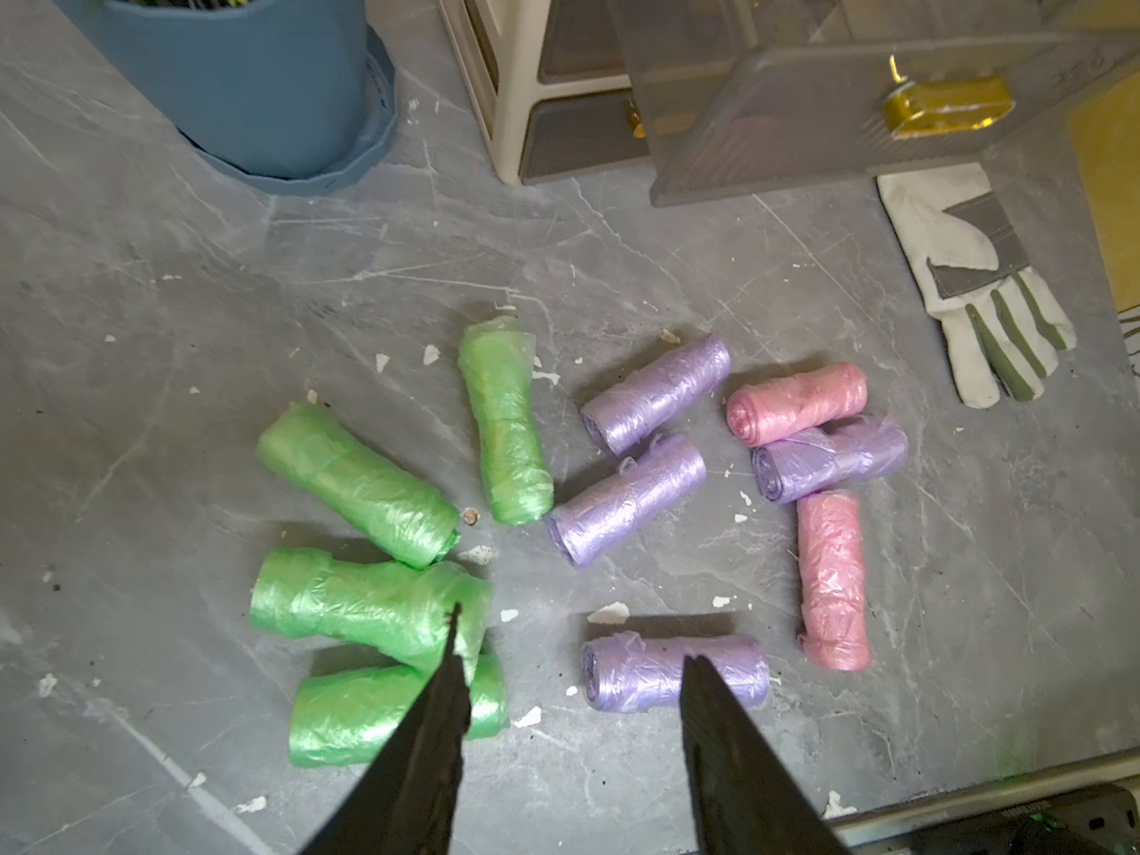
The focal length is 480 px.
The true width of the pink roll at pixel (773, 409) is 3.5 cm.
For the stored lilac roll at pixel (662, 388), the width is 3.4 cm.
